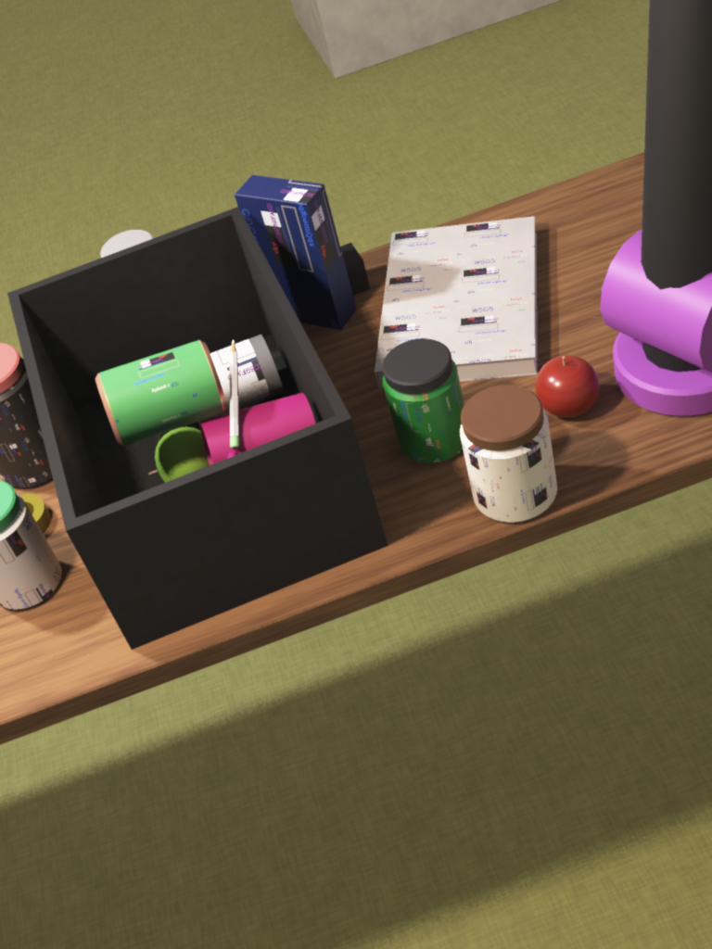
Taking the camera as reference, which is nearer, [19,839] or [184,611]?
[184,611]

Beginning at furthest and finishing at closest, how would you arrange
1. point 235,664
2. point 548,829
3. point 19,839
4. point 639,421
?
point 235,664
point 19,839
point 548,829
point 639,421

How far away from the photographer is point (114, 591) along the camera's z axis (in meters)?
1.146

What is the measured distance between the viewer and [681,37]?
1.039 metres

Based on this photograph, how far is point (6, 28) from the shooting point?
401.6cm

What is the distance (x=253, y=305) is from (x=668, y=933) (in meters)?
0.951

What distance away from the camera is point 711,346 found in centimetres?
119.9

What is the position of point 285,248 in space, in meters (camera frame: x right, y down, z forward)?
(-0.078, -0.248, 1.412)

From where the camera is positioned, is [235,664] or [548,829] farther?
[235,664]

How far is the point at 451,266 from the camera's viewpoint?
1.466 m

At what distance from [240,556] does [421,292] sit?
16.96 inches

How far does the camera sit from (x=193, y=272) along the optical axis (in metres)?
1.398

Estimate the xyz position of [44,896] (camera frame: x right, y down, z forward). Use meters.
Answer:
(-0.451, 0.612, 1.862)

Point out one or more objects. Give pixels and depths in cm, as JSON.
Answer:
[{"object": "pencil", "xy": [234, 398], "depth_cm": 123.2}]

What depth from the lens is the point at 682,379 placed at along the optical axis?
124.9 cm

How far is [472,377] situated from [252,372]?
0.233 m

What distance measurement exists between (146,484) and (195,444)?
95 millimetres

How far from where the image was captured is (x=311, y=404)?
51.90 inches
